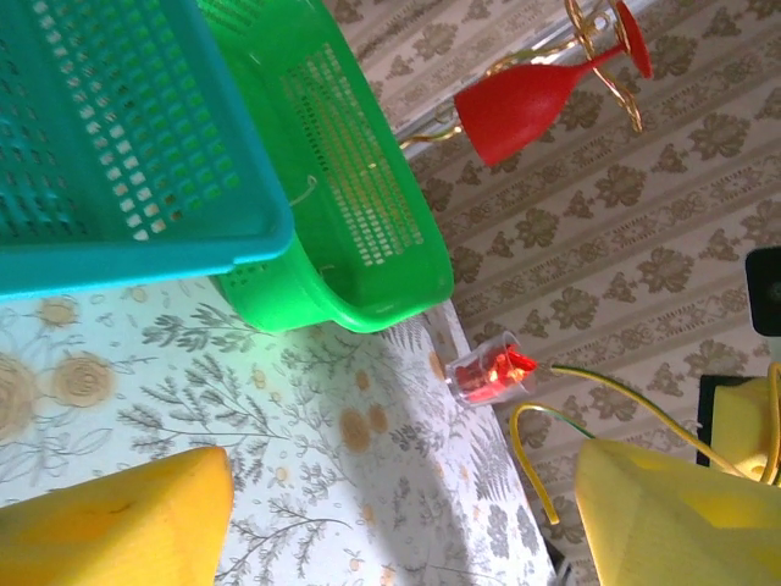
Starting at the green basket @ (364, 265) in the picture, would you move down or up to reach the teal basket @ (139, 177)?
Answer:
up
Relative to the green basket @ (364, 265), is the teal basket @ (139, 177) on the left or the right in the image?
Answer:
left
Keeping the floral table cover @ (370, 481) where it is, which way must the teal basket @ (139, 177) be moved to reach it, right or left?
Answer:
right
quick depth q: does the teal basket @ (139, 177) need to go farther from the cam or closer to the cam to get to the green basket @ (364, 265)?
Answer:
farther
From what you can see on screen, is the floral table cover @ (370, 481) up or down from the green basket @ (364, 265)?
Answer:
down
